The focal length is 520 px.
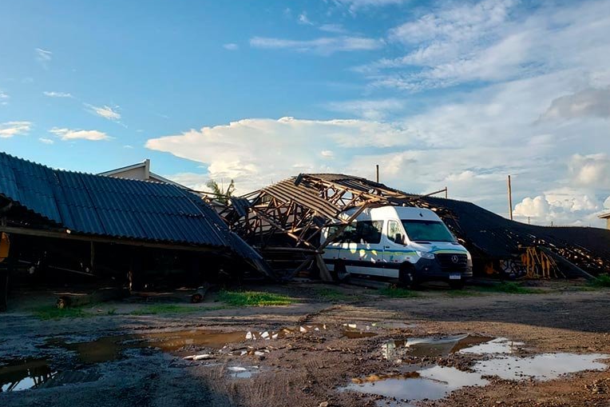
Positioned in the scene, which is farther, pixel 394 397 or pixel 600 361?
pixel 600 361

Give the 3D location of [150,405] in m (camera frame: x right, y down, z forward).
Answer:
(-1.42, 1.85, 4.79)

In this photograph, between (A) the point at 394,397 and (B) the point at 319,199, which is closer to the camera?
(A) the point at 394,397

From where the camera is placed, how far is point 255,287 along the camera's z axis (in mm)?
15981

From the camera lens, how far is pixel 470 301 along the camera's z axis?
42.6 feet

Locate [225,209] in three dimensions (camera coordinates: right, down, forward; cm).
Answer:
(-319, 23, 2098)

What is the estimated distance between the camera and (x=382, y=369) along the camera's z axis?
606 cm

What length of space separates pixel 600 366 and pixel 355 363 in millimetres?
2867

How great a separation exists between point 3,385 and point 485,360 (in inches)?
218

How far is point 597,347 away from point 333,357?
147 inches

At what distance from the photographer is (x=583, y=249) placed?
23210 millimetres

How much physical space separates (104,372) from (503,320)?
7.11 m

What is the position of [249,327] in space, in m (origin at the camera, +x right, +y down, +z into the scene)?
(-0.95, 2.12, 8.98)

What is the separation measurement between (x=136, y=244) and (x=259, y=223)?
773cm

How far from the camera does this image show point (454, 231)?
70.8 feet

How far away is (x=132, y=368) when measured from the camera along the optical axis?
6123 millimetres

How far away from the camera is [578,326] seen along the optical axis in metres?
9.01

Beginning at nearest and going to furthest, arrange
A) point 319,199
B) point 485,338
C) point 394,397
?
point 394,397 < point 485,338 < point 319,199

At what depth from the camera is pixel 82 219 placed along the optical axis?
42.8ft

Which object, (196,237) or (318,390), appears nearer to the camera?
(318,390)

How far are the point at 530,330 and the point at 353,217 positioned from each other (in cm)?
879

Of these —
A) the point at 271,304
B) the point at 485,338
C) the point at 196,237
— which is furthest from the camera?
the point at 196,237

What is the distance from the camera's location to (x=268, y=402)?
4878mm
